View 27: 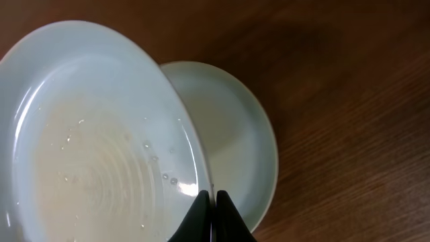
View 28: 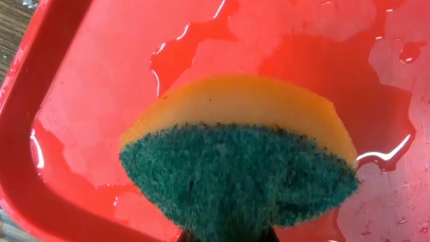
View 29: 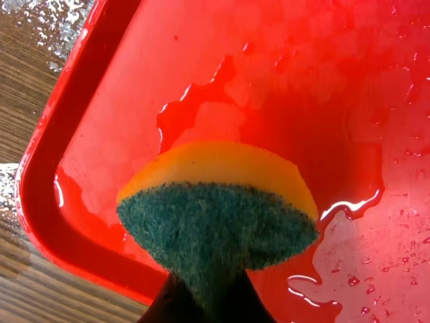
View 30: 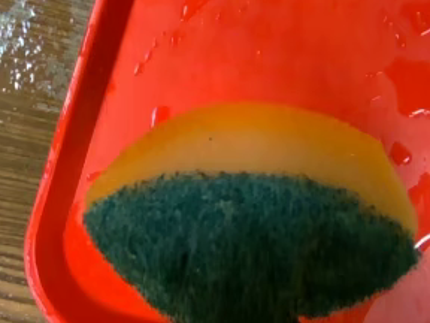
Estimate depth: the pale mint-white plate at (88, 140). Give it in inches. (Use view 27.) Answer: roughly 5.3 inches
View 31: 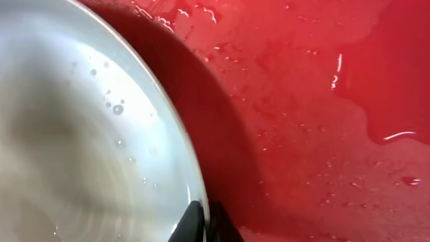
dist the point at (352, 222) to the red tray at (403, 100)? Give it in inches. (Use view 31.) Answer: roughly 1.8 inches
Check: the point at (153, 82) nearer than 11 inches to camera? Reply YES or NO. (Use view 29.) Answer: YES
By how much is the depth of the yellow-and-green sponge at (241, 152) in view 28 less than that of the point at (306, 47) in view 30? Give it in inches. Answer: 6.1 inches
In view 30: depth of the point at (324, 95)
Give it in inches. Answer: roughly 9.2 inches
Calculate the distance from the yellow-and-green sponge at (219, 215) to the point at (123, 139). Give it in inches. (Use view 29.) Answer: roughly 4.0 inches
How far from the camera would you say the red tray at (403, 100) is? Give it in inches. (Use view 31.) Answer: roughly 3.1 inches
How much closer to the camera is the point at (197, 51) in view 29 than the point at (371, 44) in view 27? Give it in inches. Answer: 1.4 inches
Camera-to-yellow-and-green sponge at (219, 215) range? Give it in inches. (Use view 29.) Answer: roughly 2.9 inches
